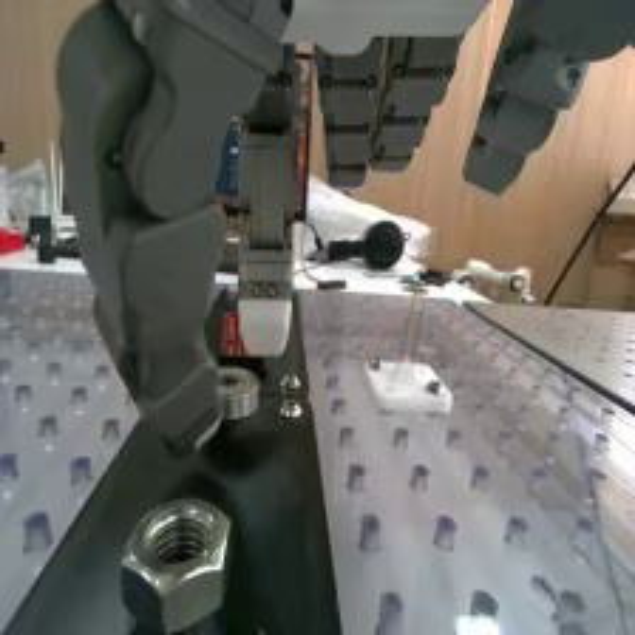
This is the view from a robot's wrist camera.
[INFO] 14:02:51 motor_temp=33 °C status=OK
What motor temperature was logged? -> 33 °C
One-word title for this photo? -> Robotics
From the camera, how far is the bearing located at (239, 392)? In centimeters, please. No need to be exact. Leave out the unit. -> 14
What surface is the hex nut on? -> It sits on a black strip between clear panels with rows of holes.
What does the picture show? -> A grey robotic hand hangs over a workbench with a large hex nut and other small metal parts on a black strip.
